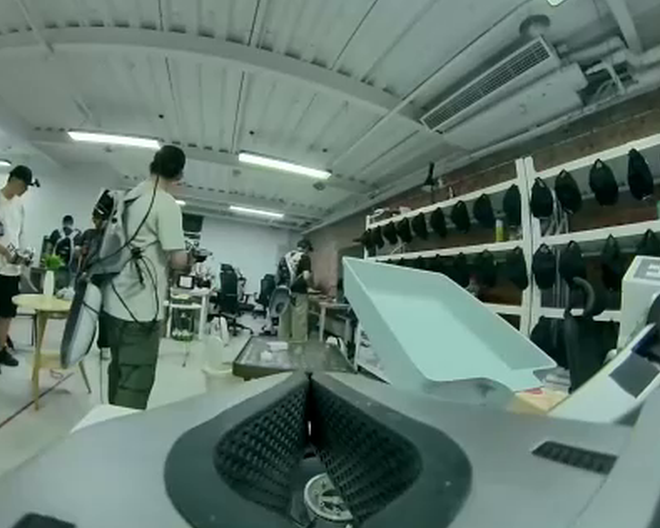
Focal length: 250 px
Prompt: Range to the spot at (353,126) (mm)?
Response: 2886

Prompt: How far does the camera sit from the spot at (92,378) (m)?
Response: 1.666

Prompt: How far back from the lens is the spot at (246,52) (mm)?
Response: 1630

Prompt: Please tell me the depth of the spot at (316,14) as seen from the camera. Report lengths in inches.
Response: 54.1

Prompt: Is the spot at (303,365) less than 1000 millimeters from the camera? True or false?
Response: false

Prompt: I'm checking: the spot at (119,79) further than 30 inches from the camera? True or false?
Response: true

